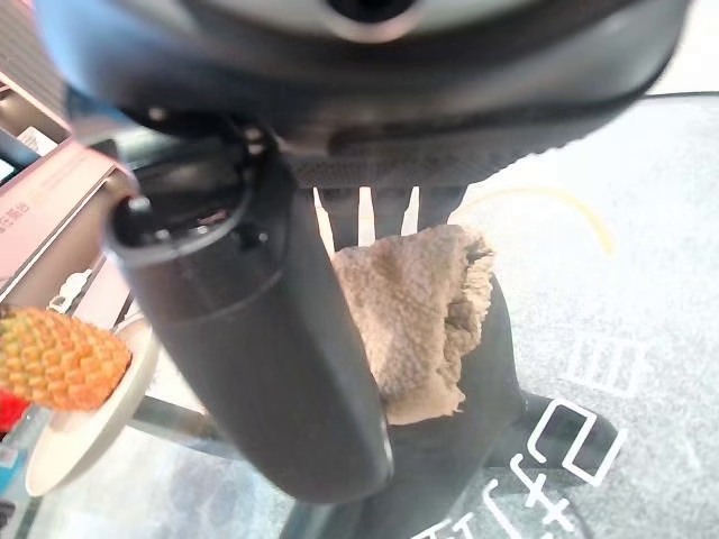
### What's the depth to pixel column 256, row 414 in mm? A rough figure will do.
Approximately 69 mm

### Find the distance between pixel column 319, row 276 and the camera. I need it in mm. A rough figure will do.
Approximately 65 mm

### What's the distance to pixel column 135, row 30 from the camera position in mm? A rough figure will do.
Approximately 38 mm

### depth of pixel column 456, row 56
I need it in mm. A rough figure will do.
Approximately 41 mm

### How far does the camera sit from pixel column 296, row 219 in mm? A rough figure will do.
Approximately 61 mm

